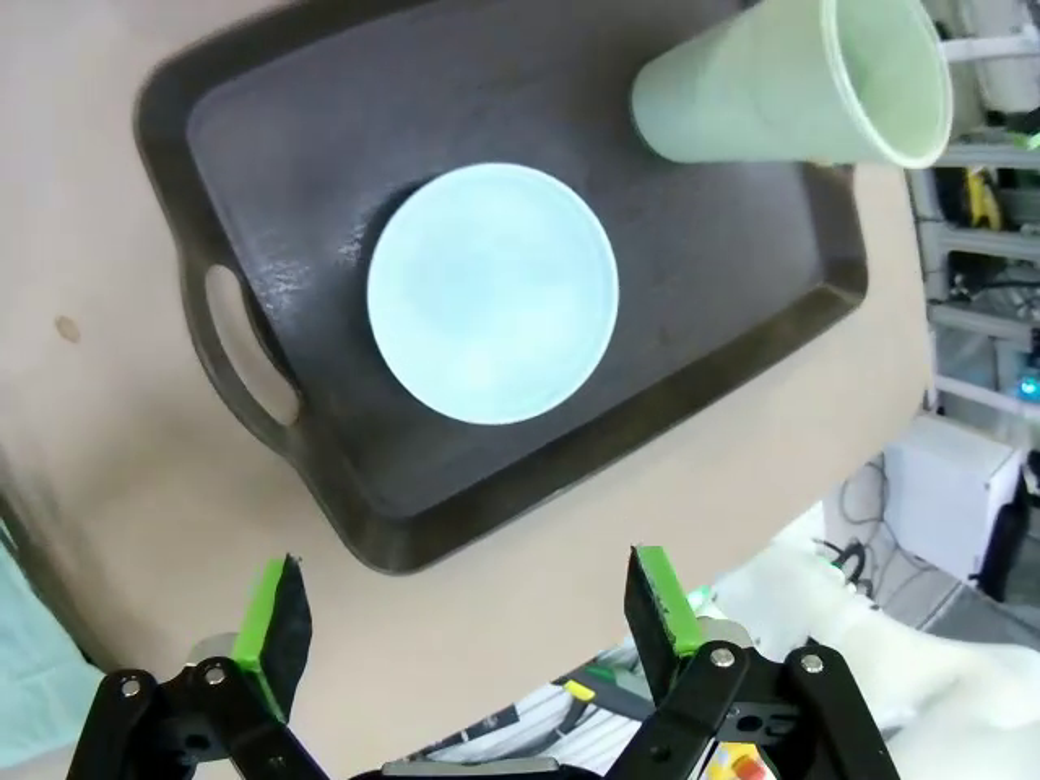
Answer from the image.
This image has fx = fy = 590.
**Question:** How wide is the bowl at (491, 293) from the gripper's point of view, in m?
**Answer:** 0.114 m

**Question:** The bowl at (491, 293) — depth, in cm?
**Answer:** 24.9 cm

